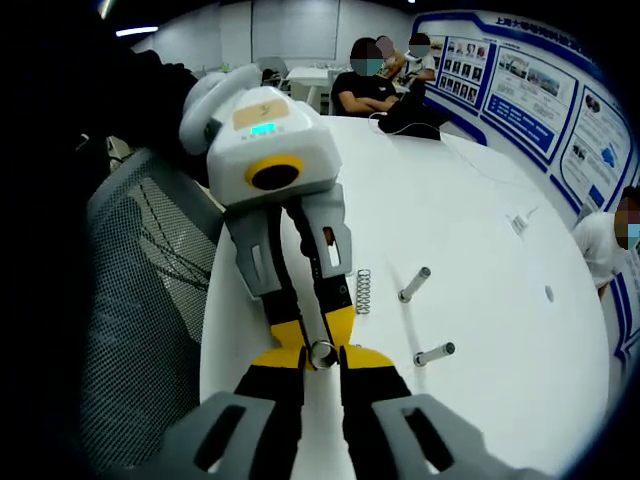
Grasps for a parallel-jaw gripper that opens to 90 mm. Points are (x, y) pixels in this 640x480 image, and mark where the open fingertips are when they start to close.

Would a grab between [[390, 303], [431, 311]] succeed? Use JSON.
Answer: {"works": false, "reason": "misses"}

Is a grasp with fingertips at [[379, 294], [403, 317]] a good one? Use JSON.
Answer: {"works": false, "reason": "misses"}

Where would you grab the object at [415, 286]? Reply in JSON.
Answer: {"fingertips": [[402, 276], [425, 296]]}

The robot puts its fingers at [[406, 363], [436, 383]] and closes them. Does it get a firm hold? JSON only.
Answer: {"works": false, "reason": "slips"}

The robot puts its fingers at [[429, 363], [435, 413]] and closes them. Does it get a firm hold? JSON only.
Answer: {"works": false, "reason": "finger_hits_object"}

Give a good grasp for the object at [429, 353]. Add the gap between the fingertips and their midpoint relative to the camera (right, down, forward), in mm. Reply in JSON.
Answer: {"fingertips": [[422, 344], [442, 364]], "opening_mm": 32, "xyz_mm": [104, 102, 162]}

